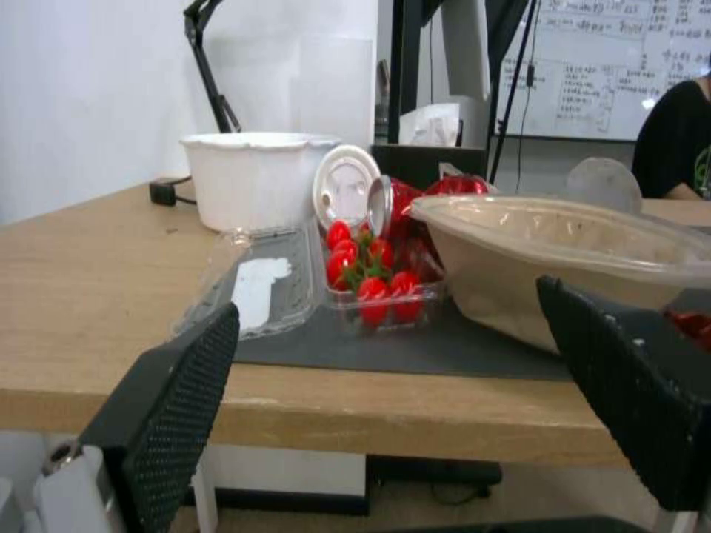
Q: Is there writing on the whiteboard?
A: Yes, there is.
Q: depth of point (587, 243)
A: about 292 mm
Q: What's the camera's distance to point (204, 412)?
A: about 90 mm
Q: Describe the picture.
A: Two black gripper fingers face a wooden table holding red tomatoes in a clear plastic box, a white tub, a beige bowl and some shiny red items, with a whiteboard and a person in the background.
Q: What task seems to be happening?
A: Possibly picking up or sorting food and containers
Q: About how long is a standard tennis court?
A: About 24 metres (78 feet)
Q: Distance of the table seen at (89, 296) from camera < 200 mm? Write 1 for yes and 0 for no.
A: 0
